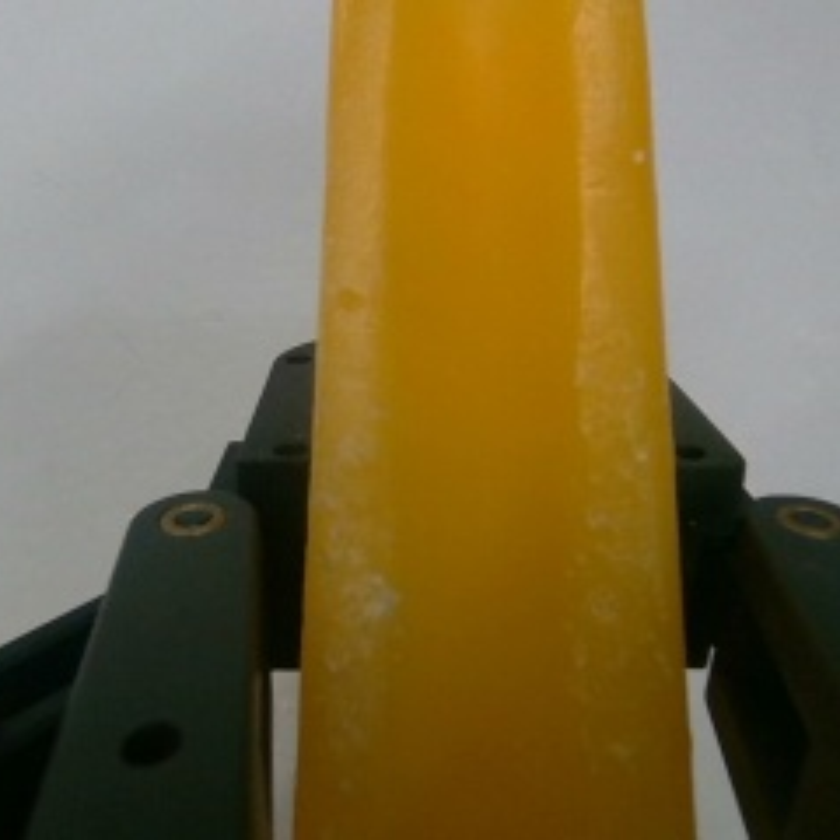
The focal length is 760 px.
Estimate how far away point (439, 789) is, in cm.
6.5
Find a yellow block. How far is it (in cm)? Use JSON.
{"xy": [495, 708], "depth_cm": 6.6}
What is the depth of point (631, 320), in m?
0.076
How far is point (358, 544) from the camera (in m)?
0.071
